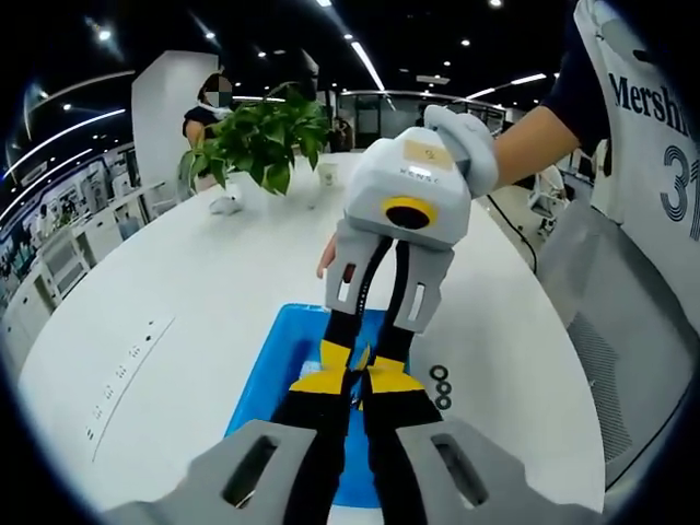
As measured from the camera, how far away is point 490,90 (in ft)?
12.141

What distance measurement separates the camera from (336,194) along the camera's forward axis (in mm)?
692

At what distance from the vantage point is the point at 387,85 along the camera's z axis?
15.284 feet

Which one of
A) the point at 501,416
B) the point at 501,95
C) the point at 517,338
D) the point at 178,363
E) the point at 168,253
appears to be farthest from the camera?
the point at 501,95

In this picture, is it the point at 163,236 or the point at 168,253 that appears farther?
the point at 163,236

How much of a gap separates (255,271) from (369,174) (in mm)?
314

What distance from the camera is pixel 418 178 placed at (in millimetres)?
95

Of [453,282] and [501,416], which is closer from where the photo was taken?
[501,416]

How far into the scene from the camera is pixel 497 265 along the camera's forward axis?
35.5 cm

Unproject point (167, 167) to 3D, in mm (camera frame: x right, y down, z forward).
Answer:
(-2359, -1221, 2040)

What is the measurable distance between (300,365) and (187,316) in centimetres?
19.5

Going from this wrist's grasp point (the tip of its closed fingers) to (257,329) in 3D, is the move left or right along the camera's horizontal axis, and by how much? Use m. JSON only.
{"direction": "left", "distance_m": 0.120}

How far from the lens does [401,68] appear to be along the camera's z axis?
12.363 ft

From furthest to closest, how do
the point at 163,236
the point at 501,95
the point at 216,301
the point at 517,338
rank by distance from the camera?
the point at 501,95, the point at 163,236, the point at 216,301, the point at 517,338

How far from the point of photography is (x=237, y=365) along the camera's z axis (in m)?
0.212

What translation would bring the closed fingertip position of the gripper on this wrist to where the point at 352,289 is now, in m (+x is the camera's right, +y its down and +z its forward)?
(-0.004, -0.041, 0.040)

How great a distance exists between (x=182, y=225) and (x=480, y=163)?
0.759m

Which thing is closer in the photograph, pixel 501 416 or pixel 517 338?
pixel 501 416

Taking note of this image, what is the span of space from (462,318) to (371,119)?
6.418m

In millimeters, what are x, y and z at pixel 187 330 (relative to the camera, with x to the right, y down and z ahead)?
(-225, 91, 245)

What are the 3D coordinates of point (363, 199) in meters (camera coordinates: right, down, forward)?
(0.005, -0.033, 0.114)

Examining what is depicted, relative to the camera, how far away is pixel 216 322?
0.264 metres

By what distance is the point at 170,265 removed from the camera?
0.383m

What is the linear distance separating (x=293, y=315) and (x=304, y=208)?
43.4 centimetres

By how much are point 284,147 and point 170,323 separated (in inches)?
16.76

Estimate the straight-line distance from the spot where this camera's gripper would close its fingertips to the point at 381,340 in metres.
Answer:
0.035

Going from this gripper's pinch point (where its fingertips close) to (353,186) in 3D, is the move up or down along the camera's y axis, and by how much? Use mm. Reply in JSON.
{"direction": "up", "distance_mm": 99}
